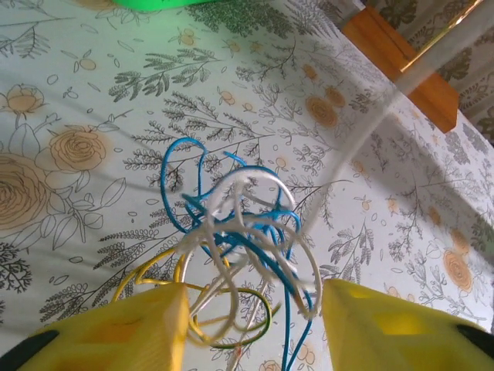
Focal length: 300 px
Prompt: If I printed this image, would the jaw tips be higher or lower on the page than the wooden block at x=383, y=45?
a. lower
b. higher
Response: a

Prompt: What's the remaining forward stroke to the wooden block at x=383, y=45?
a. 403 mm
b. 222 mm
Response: a

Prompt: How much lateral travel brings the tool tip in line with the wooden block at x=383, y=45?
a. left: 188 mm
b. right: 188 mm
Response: b

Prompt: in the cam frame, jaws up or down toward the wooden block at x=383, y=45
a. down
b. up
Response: b

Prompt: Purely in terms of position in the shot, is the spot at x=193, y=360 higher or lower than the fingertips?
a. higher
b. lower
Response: b

